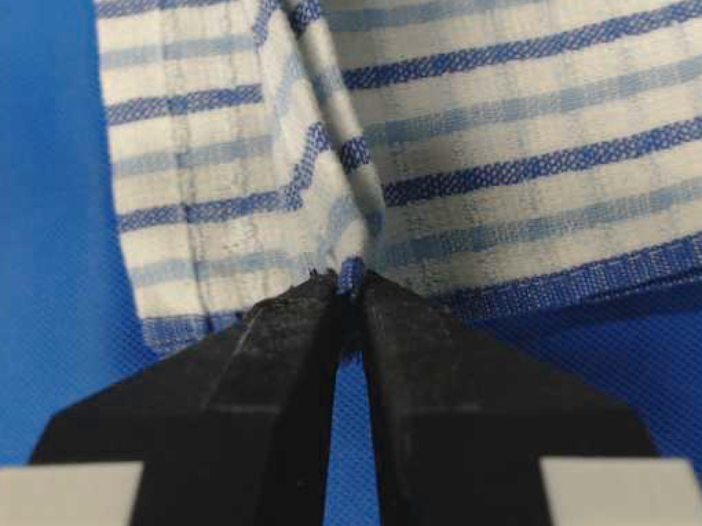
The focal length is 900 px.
What's the range from the camera to the towel at x=351, y=273 in cm? Answer in a sentence. From the viewpoint of this photo, the towel at x=351, y=273 is 14.9 centimetres away.
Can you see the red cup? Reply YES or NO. NO.
